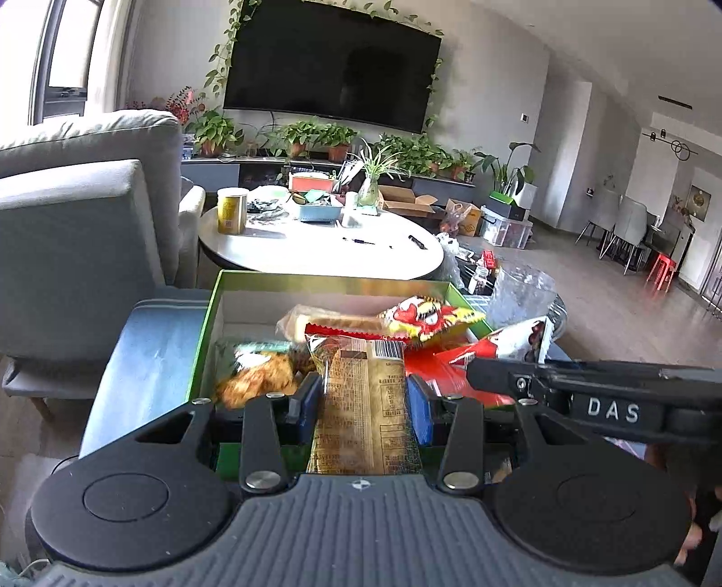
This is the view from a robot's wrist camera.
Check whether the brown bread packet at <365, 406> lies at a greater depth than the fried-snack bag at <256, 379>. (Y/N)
N
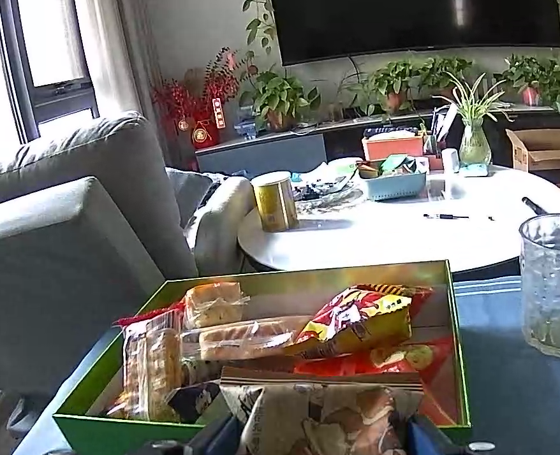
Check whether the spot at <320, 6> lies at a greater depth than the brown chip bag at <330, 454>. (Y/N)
Y
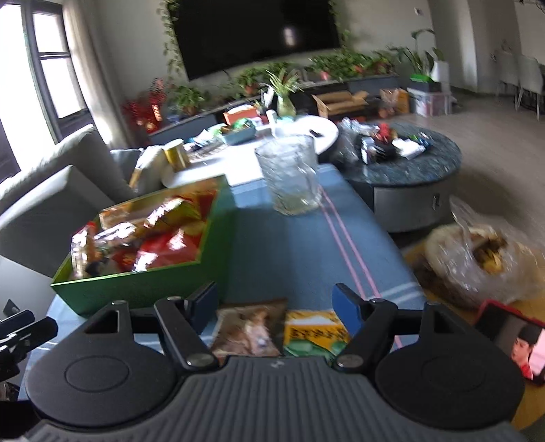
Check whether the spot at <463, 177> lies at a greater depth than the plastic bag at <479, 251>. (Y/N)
Y
